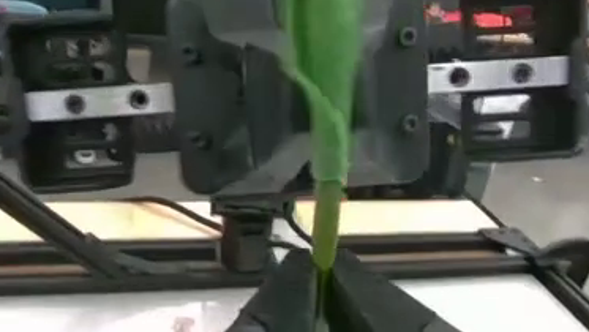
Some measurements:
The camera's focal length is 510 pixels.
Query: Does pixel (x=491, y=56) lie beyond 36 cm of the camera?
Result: No.
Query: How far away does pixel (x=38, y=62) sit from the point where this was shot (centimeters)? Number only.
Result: 15.9
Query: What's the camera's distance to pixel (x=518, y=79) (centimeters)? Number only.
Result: 16.8
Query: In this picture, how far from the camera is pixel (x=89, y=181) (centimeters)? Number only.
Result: 15.6
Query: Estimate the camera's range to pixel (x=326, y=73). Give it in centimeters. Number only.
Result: 8.1
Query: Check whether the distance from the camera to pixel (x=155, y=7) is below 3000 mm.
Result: Yes.
